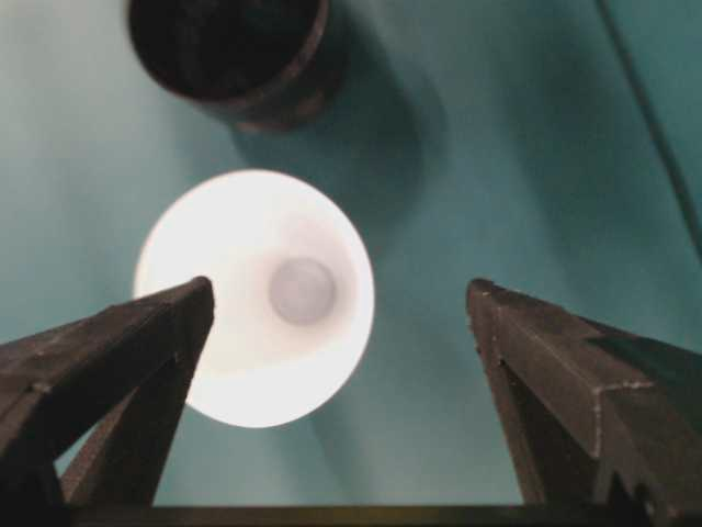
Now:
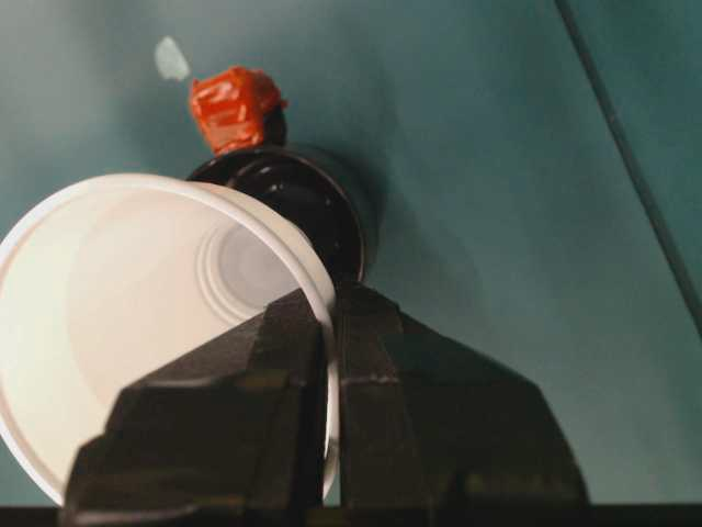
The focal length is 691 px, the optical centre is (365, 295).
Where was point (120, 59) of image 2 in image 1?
out of view
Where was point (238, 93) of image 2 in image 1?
out of view
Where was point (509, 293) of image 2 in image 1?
[474, 125]
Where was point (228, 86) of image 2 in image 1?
out of view
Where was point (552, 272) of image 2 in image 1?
[520, 104]
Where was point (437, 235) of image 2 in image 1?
[401, 60]
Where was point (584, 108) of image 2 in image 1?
out of view
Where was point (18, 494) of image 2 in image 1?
out of view
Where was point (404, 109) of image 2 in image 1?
out of view
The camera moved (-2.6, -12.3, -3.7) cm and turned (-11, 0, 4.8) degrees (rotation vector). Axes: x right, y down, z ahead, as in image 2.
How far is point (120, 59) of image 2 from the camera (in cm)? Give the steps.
Same point in image 1: out of view, so can't triangulate
Depth ≈ 28.9 cm
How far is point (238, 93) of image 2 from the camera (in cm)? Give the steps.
Same point in image 1: out of view, so can't triangulate
Depth ≈ 22.3 cm
